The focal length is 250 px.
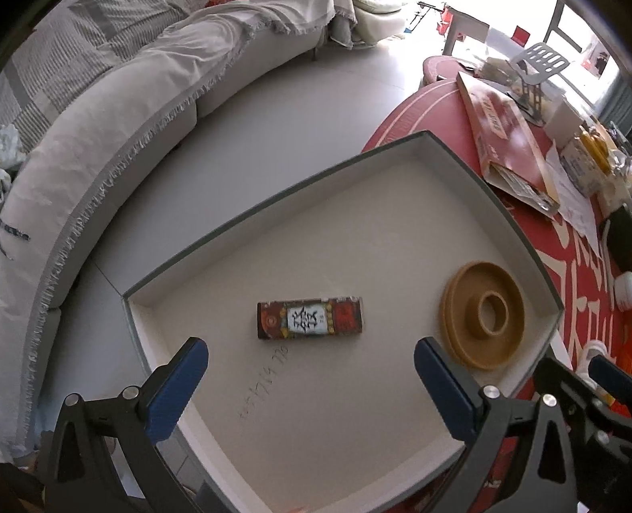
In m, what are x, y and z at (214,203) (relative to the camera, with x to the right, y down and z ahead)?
(-0.322, -0.172, 0.732)

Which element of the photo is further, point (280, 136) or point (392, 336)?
point (280, 136)

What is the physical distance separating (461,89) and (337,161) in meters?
0.551

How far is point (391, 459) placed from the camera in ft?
0.393

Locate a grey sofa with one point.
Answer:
[96, 128]

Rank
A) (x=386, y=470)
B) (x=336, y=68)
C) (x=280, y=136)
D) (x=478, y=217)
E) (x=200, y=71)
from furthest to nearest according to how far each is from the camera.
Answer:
1. (x=336, y=68)
2. (x=280, y=136)
3. (x=200, y=71)
4. (x=478, y=217)
5. (x=386, y=470)

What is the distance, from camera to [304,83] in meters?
1.021

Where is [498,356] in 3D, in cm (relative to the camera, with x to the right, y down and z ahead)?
(14.0, 7.4, 13.8)

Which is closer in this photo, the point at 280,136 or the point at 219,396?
the point at 219,396

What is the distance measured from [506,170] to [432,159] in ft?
0.317

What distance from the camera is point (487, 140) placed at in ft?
0.698

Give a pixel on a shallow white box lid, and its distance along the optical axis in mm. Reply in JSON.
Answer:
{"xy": [248, 216], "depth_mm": 157}

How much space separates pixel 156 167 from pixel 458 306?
3.470 ft

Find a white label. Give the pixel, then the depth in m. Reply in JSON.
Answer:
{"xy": [310, 324], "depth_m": 0.146}

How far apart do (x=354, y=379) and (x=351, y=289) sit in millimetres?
61

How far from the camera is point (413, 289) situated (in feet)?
0.545

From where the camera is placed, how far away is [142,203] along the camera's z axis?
0.732 m

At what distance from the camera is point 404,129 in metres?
0.240

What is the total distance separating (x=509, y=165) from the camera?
0.648 feet

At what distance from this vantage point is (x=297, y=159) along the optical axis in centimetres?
81.2

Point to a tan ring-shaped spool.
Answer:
(483, 314)
